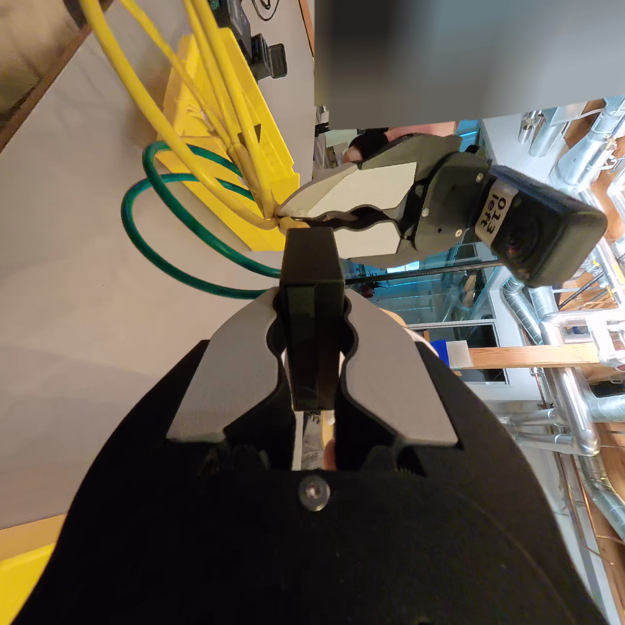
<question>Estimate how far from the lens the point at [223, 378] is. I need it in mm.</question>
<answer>77 mm</answer>
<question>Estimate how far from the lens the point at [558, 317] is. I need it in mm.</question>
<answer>2695 mm</answer>
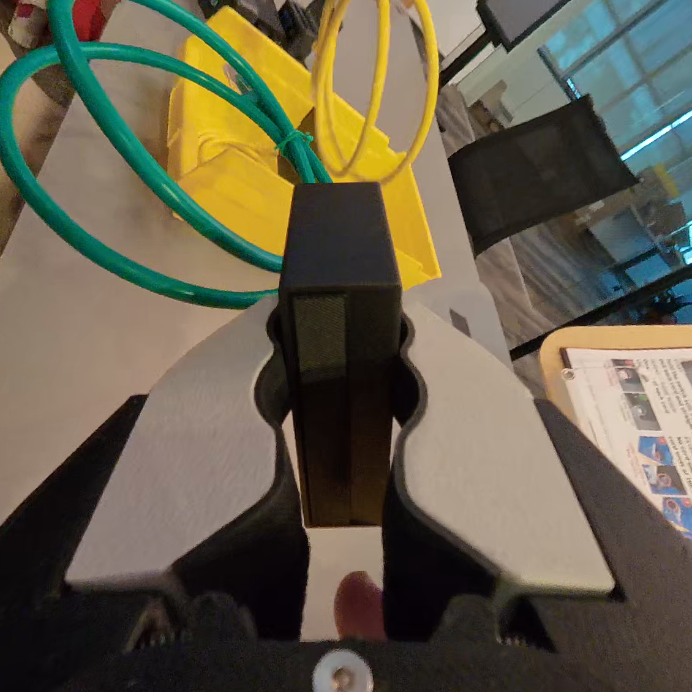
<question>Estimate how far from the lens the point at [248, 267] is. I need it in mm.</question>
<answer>490 mm</answer>
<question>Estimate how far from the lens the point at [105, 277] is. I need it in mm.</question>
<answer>368 mm</answer>
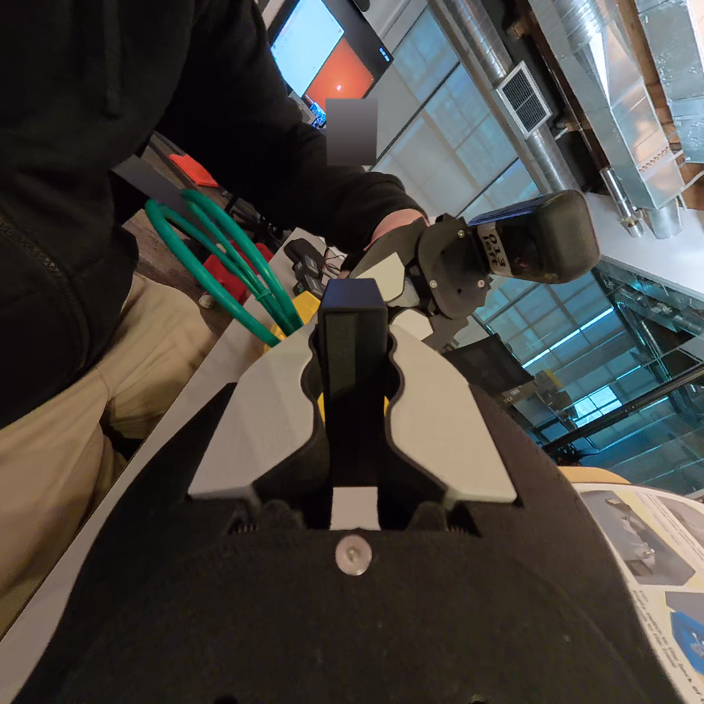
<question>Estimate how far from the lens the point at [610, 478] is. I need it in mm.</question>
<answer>486 mm</answer>
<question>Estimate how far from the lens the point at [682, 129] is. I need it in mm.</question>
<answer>2211 mm</answer>
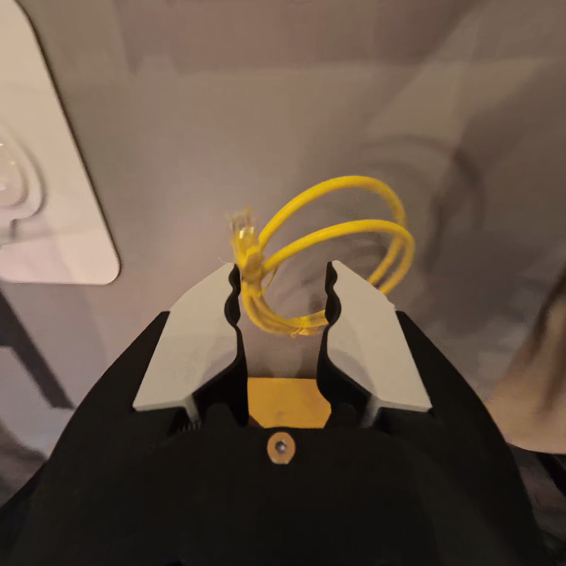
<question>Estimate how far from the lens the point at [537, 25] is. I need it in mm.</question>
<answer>139 mm</answer>
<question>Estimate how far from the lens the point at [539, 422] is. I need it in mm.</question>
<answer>269 mm</answer>
